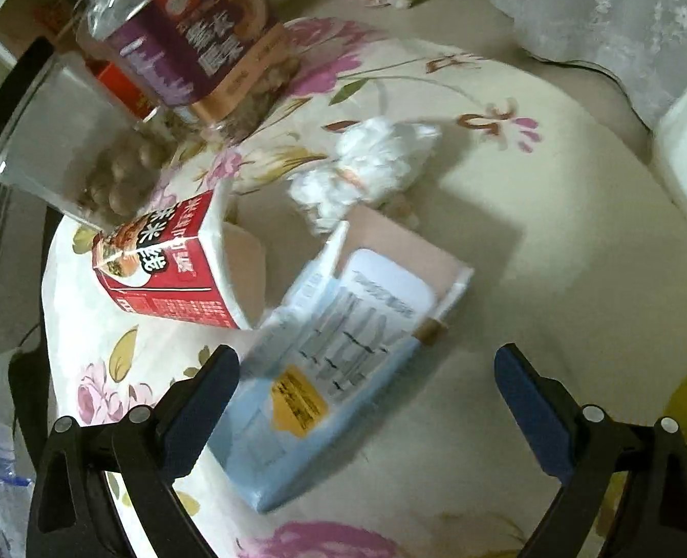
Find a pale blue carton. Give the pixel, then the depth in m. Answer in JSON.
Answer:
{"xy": [317, 378], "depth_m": 0.107}

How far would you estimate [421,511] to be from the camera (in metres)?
0.10

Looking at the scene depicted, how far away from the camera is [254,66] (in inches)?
6.25

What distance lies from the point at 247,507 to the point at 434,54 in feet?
0.95

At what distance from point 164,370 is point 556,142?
24.9cm

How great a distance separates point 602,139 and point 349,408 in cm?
18.0

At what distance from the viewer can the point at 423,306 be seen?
0.10m

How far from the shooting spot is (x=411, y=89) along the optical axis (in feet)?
0.50

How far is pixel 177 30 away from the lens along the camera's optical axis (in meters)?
0.10

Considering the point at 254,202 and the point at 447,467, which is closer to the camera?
the point at 447,467

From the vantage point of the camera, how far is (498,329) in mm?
113

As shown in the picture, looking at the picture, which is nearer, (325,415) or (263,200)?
(325,415)

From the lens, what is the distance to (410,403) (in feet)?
0.39

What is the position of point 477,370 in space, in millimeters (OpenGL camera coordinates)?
(52, -37, -112)

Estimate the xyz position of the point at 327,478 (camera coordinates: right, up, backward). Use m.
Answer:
(-0.009, -0.088, -0.119)

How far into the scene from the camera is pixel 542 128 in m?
0.13

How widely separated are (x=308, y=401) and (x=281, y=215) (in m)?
0.09

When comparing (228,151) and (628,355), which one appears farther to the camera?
(228,151)
